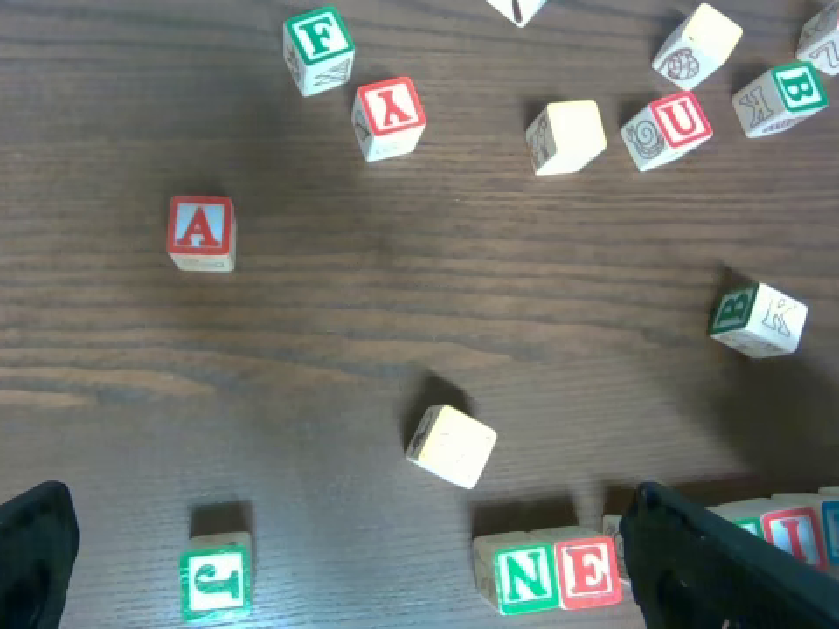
### what move, relative to the hand itself, reaches the cube at pixel (318, 49)
Reply in plain English.
Your fingertips get to the cube at pixel (318, 49) if you move the hand 13 mm left, 67 mm up and 262 mm forward.

### Before grasping, in my camera's picture, do I need to go up or down to point straight at the pale block at pixel (568, 130)? Reply in plain English.
Pointing the TCP at the pale block at pixel (568, 130) means moving it in the image up.

### how much left or right till im lined up with the pale block at pixel (568, 130)
Reply in plain English.
With respect to the gripper tips, the lateral displacement of the pale block at pixel (568, 130) is 123 mm right.

